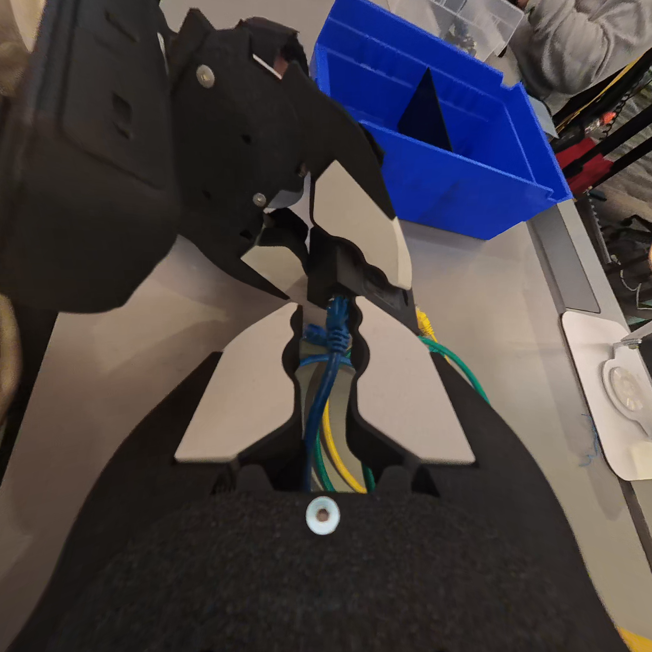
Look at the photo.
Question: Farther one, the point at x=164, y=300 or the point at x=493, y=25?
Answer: the point at x=493, y=25

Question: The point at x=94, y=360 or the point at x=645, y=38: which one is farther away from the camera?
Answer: the point at x=645, y=38

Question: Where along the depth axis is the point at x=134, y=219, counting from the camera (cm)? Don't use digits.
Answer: five centimetres

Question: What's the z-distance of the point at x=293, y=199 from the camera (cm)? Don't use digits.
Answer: sixteen centimetres

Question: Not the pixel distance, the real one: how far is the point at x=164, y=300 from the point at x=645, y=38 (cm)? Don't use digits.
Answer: one hundred thirty-three centimetres

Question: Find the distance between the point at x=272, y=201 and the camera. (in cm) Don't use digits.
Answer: fifteen centimetres

